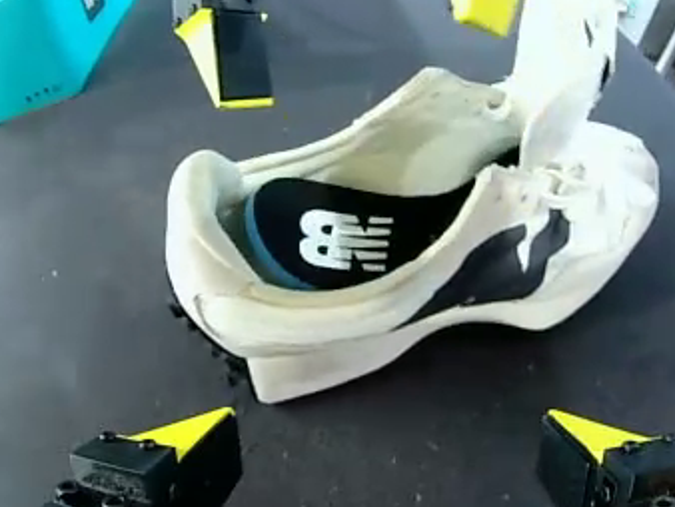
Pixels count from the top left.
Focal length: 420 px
Prompt: Distance of point <638, 284> relative to point <182, 250>? Give it in mm. Leave out the unit.
Response: 266

Prompt: What's the camera's distance to point <254, 90>? Give it in mm. Leave out the unit.
Response: 125

Prompt: Which one is farther, camera-wise: point <324, 284> or point <82, 134>?
Response: point <82, 134>

Prompt: is point <538, 158> behind point <572, 408> depth-wise
Response: no

